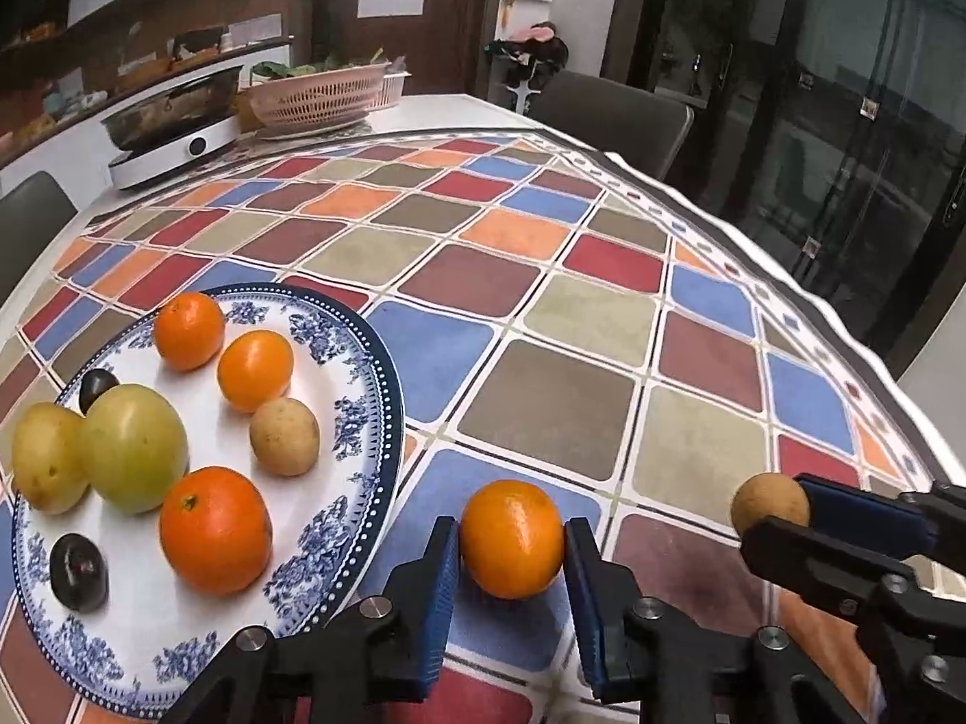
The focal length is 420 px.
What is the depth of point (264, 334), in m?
0.150
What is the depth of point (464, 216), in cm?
29.6
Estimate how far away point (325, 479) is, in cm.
13.7
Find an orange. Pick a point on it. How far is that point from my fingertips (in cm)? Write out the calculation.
Where the fingertips would meet: pixel (510, 533), depth ≈ 13.1 cm
Orange: pixel (510, 527), depth ≈ 11.0 cm
Forward = object depth − fingertip depth = 11.0 − 13.1 = -2.1 cm
Right of the fingertips ≈ 0.0 cm
Down from the fingertips ≈ -0.7 cm
Straight-line distance = √(forward² + right² + down²) = √((-2.1)² + 0.0² + (-0.7)²) = 2.2 cm
